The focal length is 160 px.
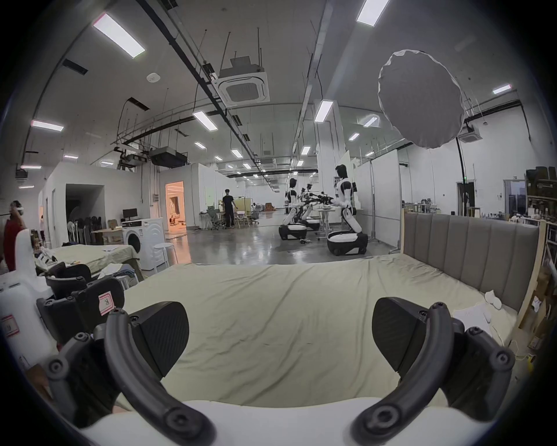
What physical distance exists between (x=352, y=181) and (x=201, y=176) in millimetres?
6810

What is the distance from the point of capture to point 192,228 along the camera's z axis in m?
7.20

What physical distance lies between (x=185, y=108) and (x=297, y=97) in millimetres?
4454

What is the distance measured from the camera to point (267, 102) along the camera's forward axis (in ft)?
19.01

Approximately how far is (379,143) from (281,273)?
34.904ft

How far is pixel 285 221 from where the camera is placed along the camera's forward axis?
431.6 cm

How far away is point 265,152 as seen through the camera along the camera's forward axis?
8861 millimetres

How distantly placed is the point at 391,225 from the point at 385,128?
7.29 metres

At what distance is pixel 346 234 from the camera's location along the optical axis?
2721 millimetres

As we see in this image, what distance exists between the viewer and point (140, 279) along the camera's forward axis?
1.56 m

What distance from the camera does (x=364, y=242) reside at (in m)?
2.58

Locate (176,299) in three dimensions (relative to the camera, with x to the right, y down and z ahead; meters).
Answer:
(-0.527, 0.392, 0.690)

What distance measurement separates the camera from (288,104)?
236.03 inches

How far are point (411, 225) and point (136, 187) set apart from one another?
29.458 ft

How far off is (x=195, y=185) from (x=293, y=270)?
7.38m

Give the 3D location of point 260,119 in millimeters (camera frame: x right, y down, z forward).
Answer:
(-890, -5006, 6997)

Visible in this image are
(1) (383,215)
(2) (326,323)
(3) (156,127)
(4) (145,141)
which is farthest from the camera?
(4) (145,141)

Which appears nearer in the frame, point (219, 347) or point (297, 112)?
point (219, 347)

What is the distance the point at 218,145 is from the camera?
8227 millimetres

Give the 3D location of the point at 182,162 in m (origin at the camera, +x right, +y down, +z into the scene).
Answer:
(-4.459, -2.829, 6.571)

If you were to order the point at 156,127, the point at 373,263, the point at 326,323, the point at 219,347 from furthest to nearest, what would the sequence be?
the point at 156,127 → the point at 373,263 → the point at 326,323 → the point at 219,347

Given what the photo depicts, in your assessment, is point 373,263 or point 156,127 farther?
point 156,127

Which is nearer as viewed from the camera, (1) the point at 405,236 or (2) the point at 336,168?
(1) the point at 405,236
